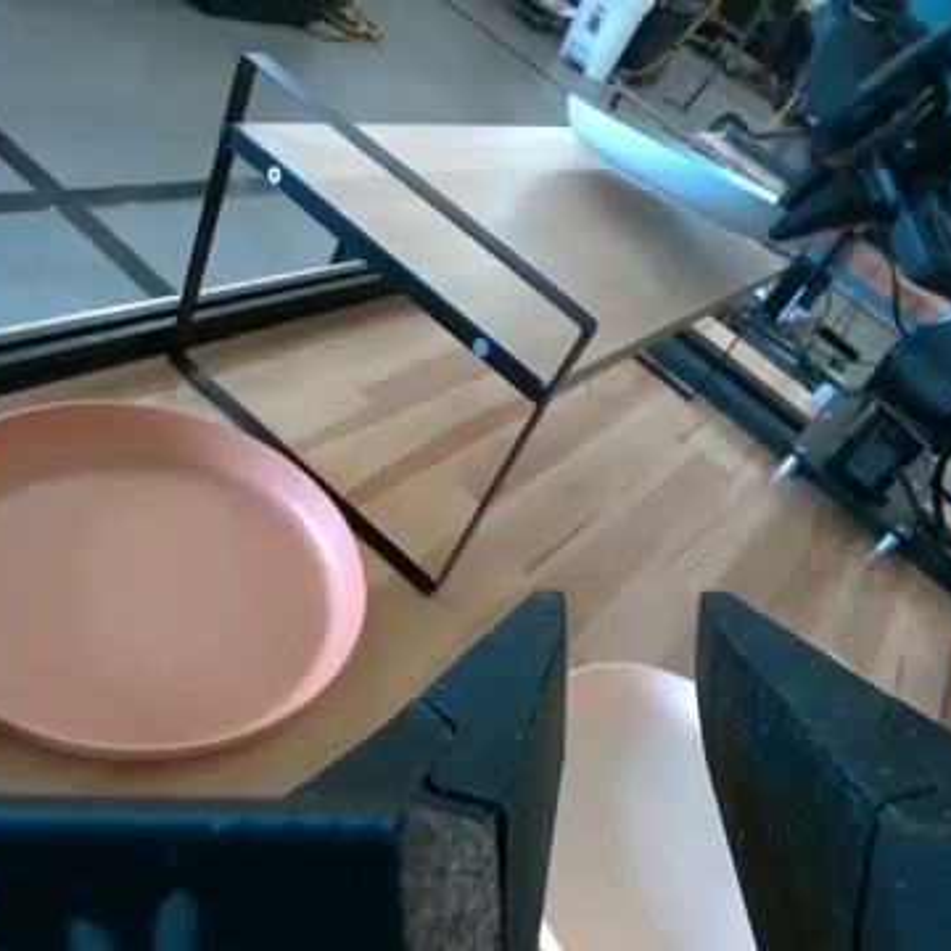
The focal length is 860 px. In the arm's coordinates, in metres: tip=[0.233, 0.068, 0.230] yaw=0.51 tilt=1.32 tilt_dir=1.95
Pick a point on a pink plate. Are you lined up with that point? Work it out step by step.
Pink plate: pixel (122, 571)
Spot straight below the gripper: below the image
Gap right in the image ≈ -0.102 m
Gap up in the image ≈ 0.198 m
Image right, in the arm's axes = (cos(yaw), sin(yaw)) = (cos(0.51), sin(0.51)) = (0.873, 0.488)
Image up, in the arm's axes = (-sin(yaw), cos(yaw)) = (-0.488, 0.873)
Move = gap right · image right + gap up · image up = -0.102 · (0.873, 0.488) + 0.198 · (-0.488, 0.873) = (-0.186, 0.123) m
New position = tip + move = (0.233, 0.068) + (-0.186, 0.123) = (0.047, 0.191) m
Distance to move = √((-0.186)² + 0.123²) = 0.223 m
Lined up (within 0.02 m)? 0.223 ≥ 0.02, so no
